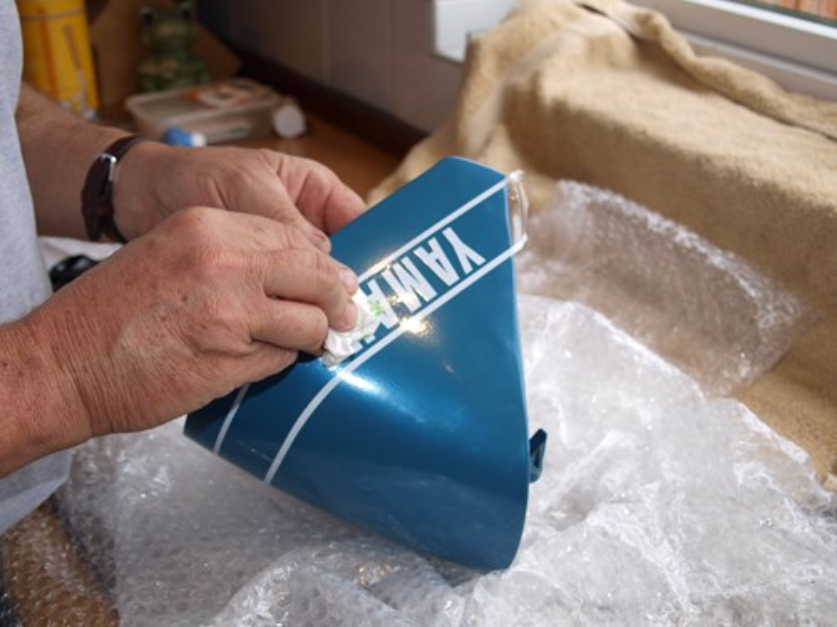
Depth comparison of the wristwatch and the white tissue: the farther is the wristwatch.
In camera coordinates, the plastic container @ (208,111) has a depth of 148.9 cm.
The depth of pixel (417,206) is 84.7 cm.
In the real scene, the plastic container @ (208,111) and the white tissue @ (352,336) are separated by 77.5 cm, point to point.
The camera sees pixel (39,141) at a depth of 95.7 cm.
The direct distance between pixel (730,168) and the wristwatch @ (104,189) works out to 45.5 cm.
